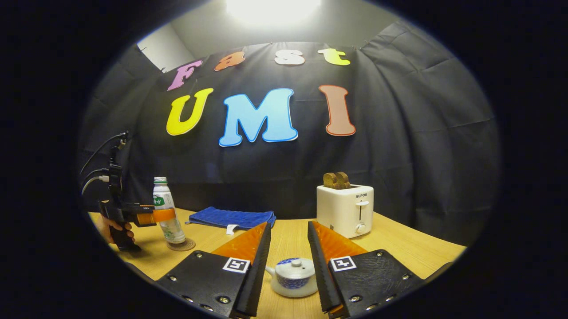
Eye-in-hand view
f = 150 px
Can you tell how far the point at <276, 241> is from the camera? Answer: 36.8 centimetres
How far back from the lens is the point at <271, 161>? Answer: 59.6 centimetres
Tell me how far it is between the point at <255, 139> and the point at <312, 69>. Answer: 57.7 centimetres
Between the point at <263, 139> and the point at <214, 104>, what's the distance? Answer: 38.1 centimetres
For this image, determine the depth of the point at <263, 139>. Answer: 60.1 centimetres
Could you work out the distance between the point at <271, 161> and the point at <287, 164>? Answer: 6.9 centimetres
